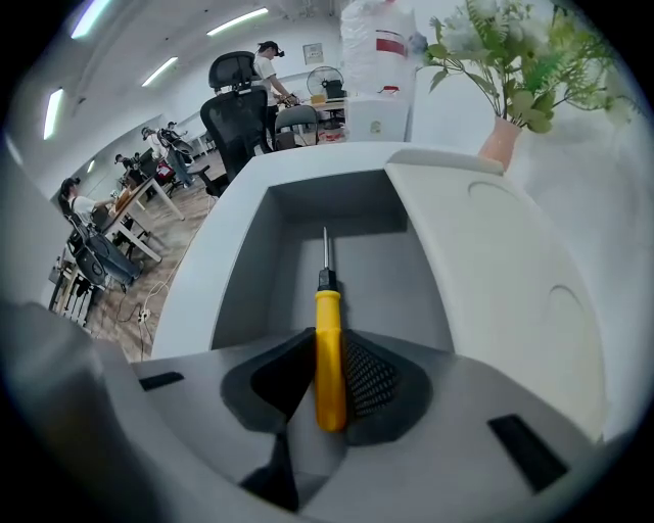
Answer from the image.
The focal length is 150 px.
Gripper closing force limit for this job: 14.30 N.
Which one is more in the foreground, the open grey container at 399,291 or the point at 365,125?
Answer: open grey container at 399,291
what depth is the yellow-handled screwdriver at 328,337 at
Answer in millimetres. Leave out the unit.
Answer: 102
Estimate the camera's range to the point at 296,294. Answer in millimetres. Leave out the unit.
Answer: 135
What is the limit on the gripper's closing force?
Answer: The closing force limit is 14.30 N.
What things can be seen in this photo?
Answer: A screwdriver, gripper jaws, an open bin, a vase of flowers, chairs, tables, people, a fan and ceiling lights.
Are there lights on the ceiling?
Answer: Yes, several long ones.
The point at 428,318 closer than 70 millimetres to the lens?
Answer: Nope.
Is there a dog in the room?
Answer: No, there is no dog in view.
